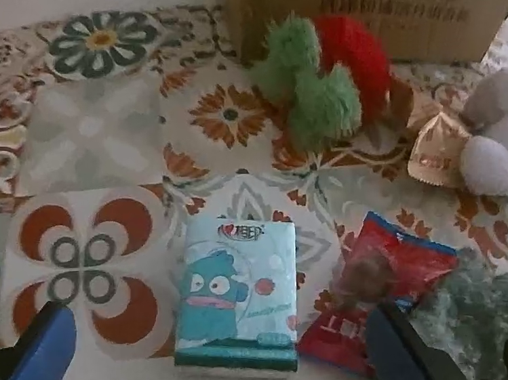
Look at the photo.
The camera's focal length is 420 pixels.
So that the arms' paths don't cross, which object should the right-hand arm in the image handle, the teal tissue packet near x=237, y=283 or the red snack packet near x=388, y=265?
the red snack packet

I want a half-size crop that excludes the red snack packet near x=388, y=265. Which half do I discard, right or left?
right

